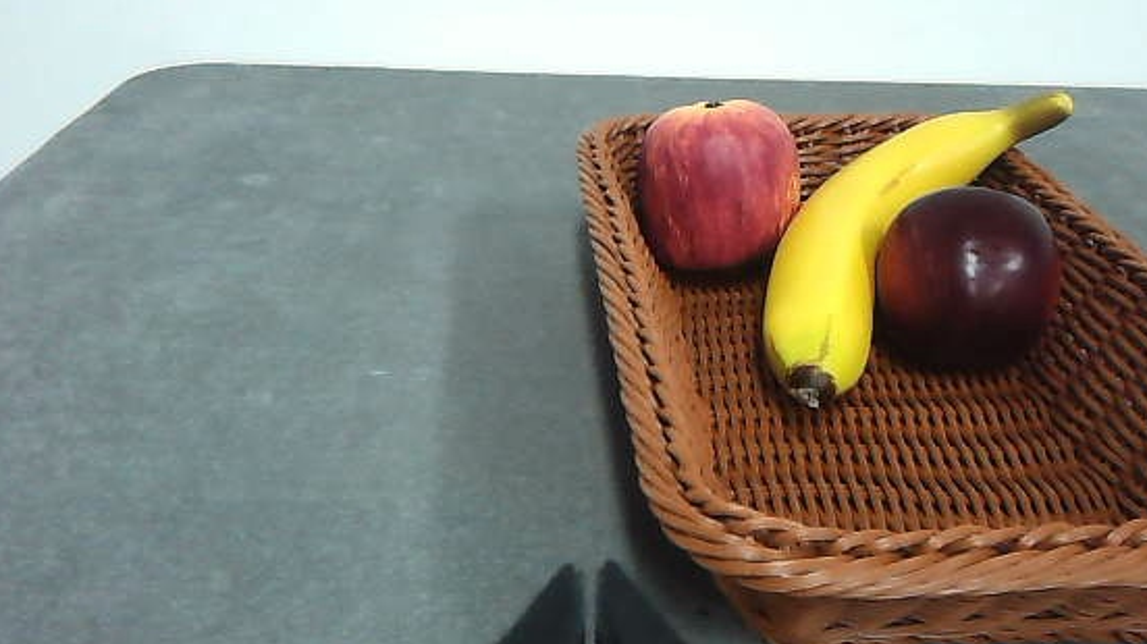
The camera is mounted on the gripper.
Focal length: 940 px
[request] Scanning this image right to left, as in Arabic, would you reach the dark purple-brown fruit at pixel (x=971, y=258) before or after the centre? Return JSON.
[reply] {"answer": "before"}
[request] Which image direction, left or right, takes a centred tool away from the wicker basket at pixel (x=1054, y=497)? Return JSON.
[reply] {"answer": "left"}
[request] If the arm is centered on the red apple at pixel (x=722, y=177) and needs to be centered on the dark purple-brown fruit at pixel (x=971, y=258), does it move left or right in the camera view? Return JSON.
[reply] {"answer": "right"}
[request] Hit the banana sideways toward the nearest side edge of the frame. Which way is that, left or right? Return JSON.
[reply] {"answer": "right"}
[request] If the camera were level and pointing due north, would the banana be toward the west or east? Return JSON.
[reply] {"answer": "east"}
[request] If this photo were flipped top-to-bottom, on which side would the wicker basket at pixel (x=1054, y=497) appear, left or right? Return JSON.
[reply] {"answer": "right"}
